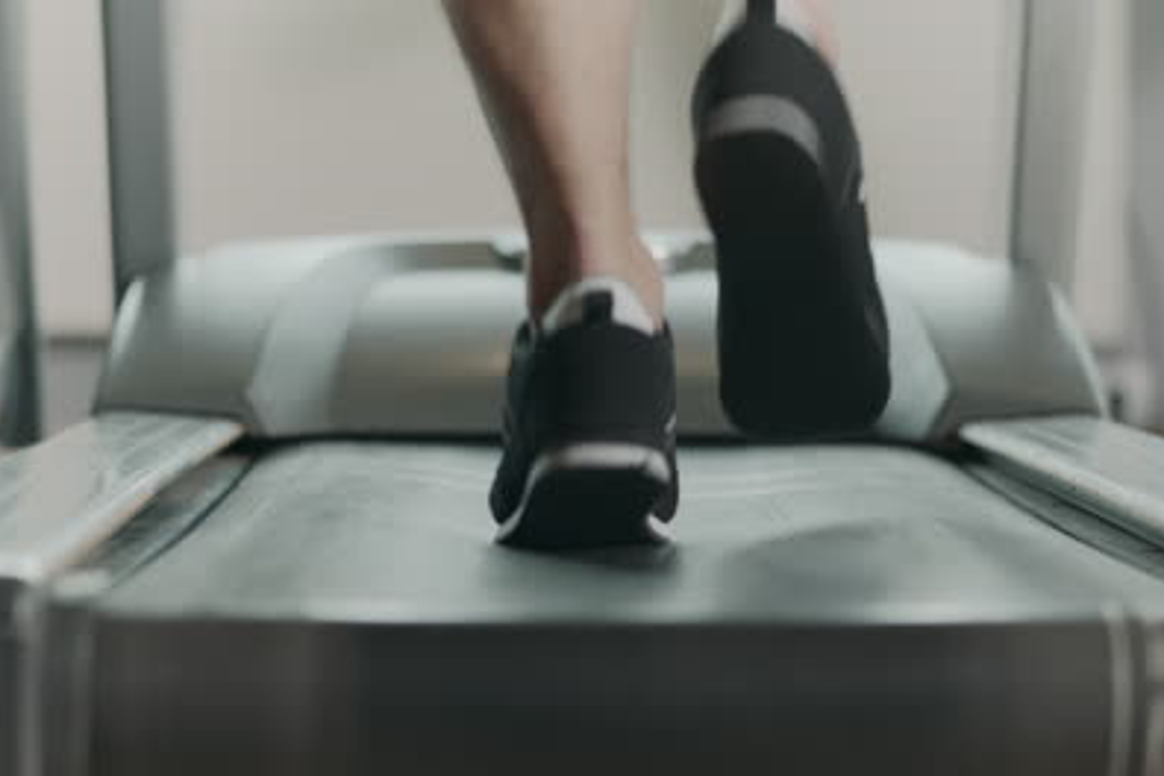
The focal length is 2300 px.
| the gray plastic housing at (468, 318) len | 73.9 centimetres |
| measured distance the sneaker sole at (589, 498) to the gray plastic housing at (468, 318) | 66.2 centimetres |
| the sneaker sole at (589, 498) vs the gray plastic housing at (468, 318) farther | the gray plastic housing |
